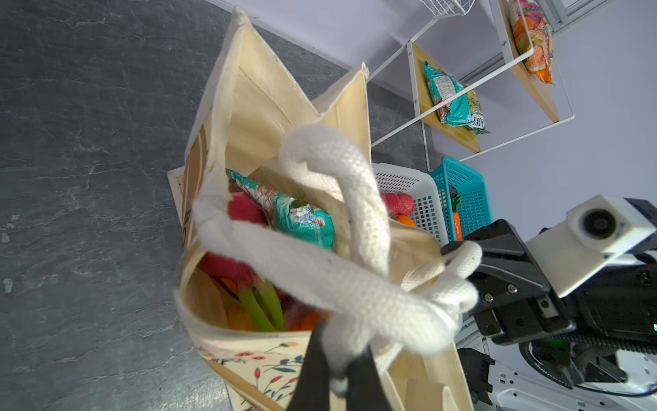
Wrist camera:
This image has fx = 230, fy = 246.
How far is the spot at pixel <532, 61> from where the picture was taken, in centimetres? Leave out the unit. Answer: 40.6
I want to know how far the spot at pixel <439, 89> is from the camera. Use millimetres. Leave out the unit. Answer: 529
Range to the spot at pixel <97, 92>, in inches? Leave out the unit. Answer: 12.7
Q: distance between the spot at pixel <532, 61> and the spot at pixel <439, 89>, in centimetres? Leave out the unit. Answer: 16.4
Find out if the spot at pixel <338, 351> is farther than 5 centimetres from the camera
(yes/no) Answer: Yes.
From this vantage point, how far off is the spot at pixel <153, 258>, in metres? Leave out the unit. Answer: 0.317
